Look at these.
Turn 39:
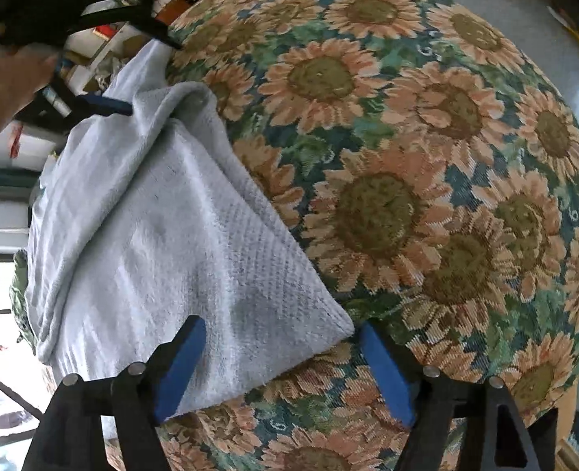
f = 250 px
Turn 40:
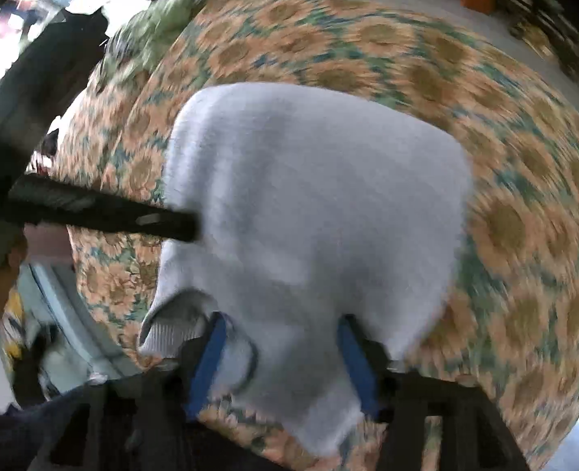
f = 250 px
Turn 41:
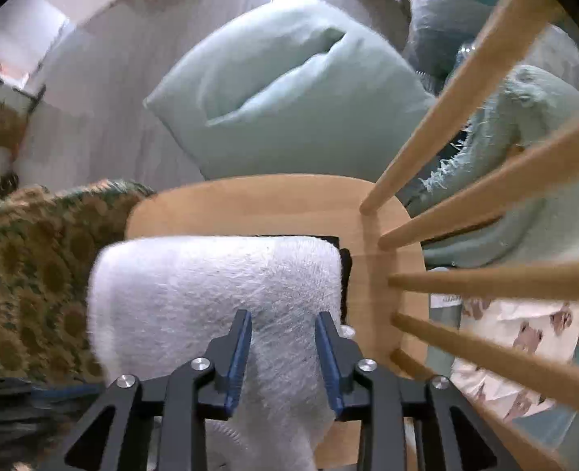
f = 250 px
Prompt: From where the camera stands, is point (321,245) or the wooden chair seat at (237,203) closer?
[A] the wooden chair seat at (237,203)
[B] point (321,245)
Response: [B] point (321,245)

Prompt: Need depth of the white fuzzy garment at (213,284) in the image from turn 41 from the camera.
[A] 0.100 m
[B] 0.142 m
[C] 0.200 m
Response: [B] 0.142 m

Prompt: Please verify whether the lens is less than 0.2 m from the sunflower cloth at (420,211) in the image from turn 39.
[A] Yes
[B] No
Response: [A] Yes

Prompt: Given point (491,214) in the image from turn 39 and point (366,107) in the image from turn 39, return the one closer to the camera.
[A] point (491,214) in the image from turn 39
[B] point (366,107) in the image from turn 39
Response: [A] point (491,214) in the image from turn 39

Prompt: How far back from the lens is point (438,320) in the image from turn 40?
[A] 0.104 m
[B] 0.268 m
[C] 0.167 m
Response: [C] 0.167 m

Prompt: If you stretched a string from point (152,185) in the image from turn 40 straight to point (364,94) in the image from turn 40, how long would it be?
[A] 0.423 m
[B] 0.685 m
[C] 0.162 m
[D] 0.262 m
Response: [D] 0.262 m

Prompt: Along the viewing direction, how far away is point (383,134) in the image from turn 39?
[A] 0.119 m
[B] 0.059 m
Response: [A] 0.119 m

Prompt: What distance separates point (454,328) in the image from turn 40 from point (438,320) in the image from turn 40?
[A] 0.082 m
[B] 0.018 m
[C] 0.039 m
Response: [B] 0.018 m

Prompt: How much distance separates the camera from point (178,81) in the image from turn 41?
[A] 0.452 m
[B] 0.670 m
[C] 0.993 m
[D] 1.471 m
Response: [A] 0.452 m

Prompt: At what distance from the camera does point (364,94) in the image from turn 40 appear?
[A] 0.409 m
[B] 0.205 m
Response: [B] 0.205 m

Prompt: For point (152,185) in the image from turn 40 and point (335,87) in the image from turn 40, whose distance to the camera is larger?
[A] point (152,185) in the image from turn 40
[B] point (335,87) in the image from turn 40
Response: [A] point (152,185) in the image from turn 40

